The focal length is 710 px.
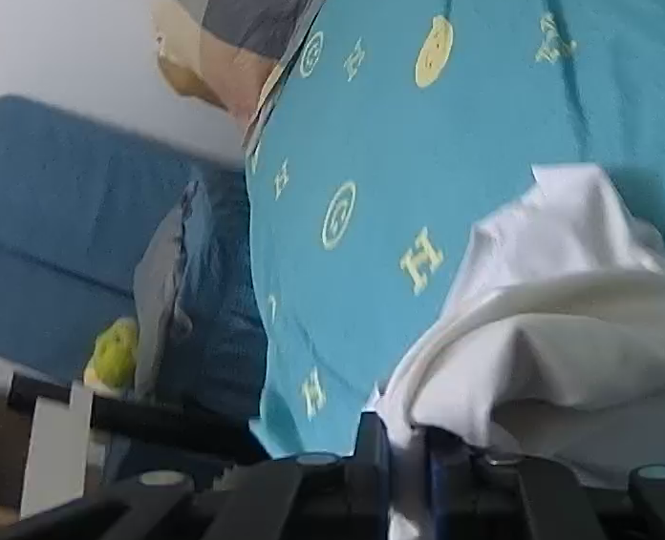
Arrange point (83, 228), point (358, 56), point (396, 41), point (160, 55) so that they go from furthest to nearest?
point (83, 228), point (160, 55), point (358, 56), point (396, 41)

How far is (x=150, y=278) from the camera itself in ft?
4.83

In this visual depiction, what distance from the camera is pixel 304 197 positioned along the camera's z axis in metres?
0.88

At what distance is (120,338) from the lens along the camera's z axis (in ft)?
4.88

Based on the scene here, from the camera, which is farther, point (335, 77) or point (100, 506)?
point (335, 77)

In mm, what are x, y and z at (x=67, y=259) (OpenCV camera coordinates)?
(-636, -25, 1617)

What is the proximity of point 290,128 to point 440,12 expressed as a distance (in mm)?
383

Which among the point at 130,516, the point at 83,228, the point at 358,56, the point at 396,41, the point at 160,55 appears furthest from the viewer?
the point at 83,228

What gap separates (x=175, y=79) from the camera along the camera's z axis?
1.38m

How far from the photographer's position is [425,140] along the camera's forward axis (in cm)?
62.0

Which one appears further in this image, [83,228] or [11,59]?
[83,228]

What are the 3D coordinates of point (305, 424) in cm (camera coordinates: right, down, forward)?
(-2.9, 15.4, 70.0)

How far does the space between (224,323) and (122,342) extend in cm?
28.7

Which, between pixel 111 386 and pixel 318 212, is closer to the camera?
pixel 318 212

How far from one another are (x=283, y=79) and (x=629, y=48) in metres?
0.76

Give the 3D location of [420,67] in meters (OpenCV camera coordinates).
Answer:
(0.084, -0.199, 0.670)

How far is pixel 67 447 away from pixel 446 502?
0.98 metres

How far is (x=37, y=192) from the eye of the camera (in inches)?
60.65

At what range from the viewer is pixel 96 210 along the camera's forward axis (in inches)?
62.16

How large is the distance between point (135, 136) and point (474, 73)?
1.15 meters

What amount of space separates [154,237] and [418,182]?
3.560 feet

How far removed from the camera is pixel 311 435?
67.9 cm

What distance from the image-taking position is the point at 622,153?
38.5cm
